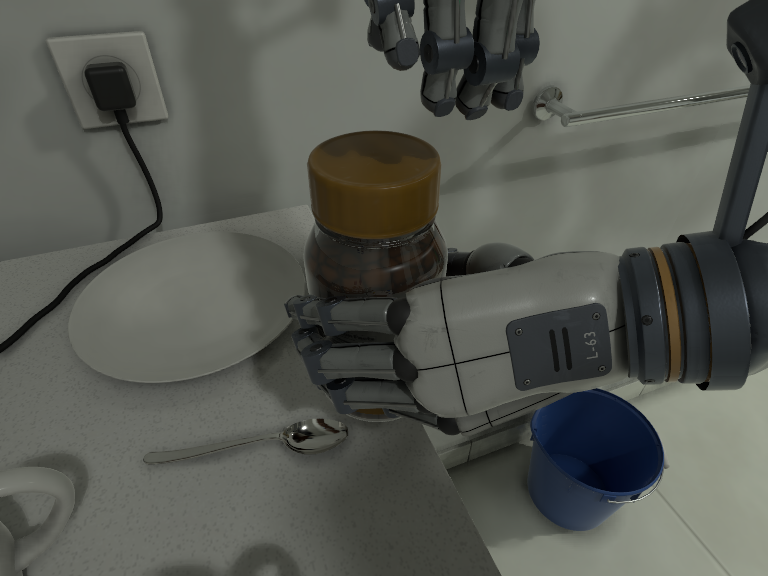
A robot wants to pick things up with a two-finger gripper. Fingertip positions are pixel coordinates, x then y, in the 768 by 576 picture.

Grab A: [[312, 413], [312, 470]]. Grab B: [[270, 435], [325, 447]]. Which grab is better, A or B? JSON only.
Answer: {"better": "A", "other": "slips"}

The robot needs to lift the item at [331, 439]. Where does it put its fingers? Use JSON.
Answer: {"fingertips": [[259, 464], [265, 428]]}

